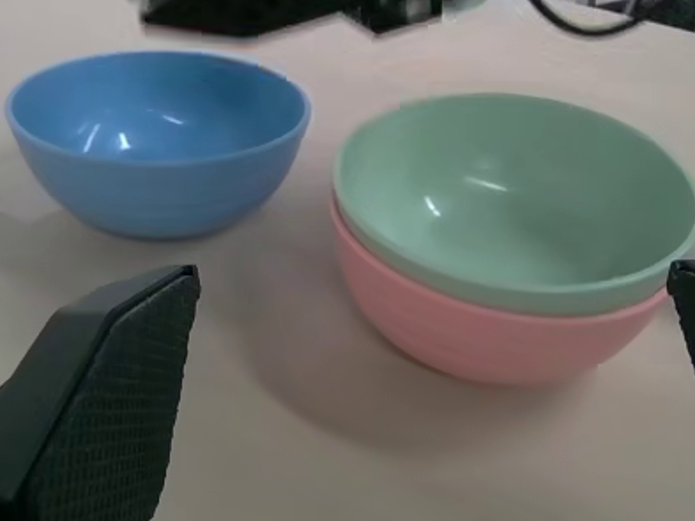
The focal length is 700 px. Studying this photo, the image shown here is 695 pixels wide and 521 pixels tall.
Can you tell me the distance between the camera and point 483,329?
216mm

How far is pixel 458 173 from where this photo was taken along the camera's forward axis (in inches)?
12.49

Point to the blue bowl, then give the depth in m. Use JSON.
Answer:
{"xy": [154, 136], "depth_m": 0.363}

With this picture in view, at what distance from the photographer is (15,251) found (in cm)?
30.1

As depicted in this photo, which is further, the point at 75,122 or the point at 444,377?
the point at 75,122

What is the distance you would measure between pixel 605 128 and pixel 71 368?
27.3cm

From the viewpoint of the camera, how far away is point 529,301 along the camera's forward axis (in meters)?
0.206

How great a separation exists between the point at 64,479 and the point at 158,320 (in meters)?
0.026

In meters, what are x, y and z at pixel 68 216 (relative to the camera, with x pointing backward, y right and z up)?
(-0.327, -0.130, 0.021)

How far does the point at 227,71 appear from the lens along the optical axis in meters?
0.356

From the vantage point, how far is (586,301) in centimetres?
20.6

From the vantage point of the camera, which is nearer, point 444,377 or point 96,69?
point 444,377

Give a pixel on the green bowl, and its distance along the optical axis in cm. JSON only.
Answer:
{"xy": [513, 182], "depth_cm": 31.6}

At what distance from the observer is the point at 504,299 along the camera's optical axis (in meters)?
0.207

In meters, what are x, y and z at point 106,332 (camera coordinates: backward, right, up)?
(-0.074, -0.025, -0.008)

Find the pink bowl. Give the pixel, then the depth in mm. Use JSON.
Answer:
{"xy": [488, 322], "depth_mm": 213}

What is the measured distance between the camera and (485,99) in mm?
309

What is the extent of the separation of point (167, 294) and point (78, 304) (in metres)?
0.012

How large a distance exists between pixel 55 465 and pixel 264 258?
9.54 inches
